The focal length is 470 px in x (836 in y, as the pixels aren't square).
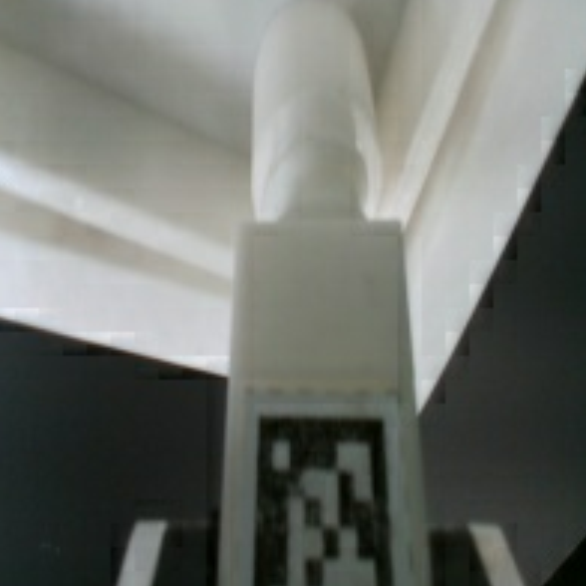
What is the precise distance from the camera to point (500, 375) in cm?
19.6

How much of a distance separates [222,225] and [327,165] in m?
0.049

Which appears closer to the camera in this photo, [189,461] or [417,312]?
[417,312]

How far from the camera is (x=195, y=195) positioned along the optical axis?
13.1 centimetres

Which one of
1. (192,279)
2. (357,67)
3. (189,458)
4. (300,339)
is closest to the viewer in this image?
(300,339)

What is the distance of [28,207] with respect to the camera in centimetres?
12.1

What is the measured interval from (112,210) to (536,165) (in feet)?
0.349

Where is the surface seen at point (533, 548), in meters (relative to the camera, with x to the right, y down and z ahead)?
(0.131, 0.079, 0.261)

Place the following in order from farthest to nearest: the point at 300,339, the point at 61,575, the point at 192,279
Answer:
the point at 61,575
the point at 192,279
the point at 300,339

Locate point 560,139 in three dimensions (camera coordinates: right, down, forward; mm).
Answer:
(83, -27, 149)

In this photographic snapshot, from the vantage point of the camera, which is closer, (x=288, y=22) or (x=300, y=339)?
(x=300, y=339)

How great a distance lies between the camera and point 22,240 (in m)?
0.120

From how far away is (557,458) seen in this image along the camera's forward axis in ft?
0.735

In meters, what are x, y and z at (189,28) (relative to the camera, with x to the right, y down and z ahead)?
(-0.028, -0.040, 0.126)

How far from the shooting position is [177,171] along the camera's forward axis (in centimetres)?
13.2

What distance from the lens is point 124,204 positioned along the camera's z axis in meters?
0.122

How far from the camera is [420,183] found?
121 mm

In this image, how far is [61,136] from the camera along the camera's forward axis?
0.122 m

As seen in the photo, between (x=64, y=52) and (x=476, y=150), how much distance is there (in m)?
0.108

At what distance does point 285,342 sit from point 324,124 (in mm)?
30

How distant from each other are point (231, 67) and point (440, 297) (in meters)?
0.069

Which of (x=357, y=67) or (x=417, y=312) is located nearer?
(x=357, y=67)

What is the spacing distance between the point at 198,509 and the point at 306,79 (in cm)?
16.0
